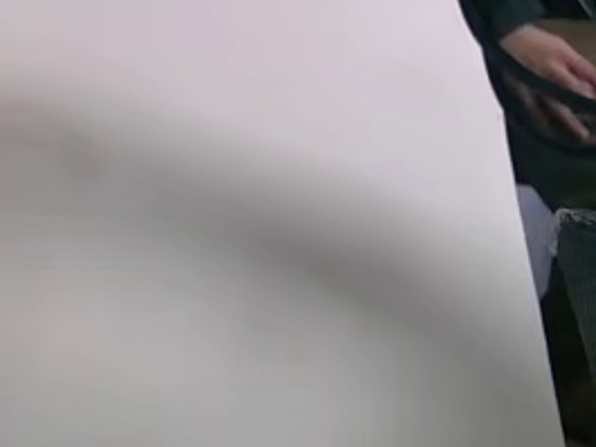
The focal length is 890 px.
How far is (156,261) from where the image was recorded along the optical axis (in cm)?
37.1

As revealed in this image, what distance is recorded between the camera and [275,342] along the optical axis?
0.347 meters

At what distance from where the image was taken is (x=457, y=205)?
0.436 meters

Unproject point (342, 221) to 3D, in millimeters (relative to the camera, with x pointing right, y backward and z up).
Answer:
(19, -412, 1)

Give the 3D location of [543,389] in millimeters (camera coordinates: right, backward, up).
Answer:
(90, -354, -62)

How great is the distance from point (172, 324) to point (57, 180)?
0.104 m

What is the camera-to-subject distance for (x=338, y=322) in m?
0.361

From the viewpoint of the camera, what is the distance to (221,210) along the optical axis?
403mm

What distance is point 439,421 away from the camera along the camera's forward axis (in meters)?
0.333

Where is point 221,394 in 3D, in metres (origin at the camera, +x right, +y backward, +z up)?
(-0.028, -0.322, -0.061)

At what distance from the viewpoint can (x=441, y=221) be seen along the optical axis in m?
0.425

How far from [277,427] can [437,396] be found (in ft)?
0.208

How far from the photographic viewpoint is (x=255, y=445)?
30.8cm

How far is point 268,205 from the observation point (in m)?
0.412
